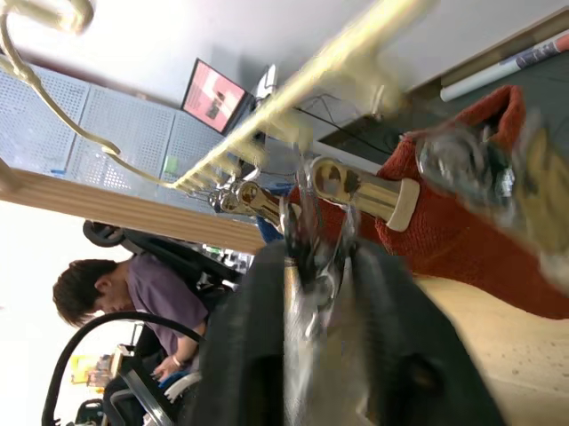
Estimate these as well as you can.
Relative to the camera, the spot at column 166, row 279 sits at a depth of 47.3 inches.
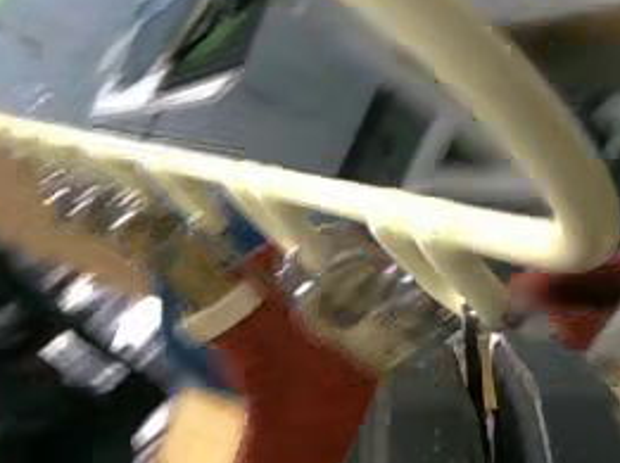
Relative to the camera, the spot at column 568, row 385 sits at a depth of 3.1 inches.
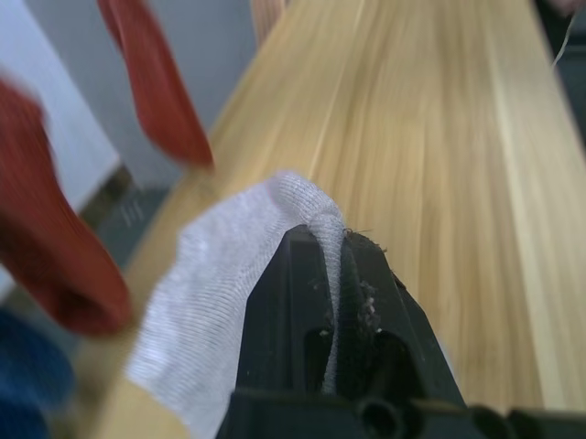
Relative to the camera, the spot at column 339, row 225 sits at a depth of 3.5 inches.
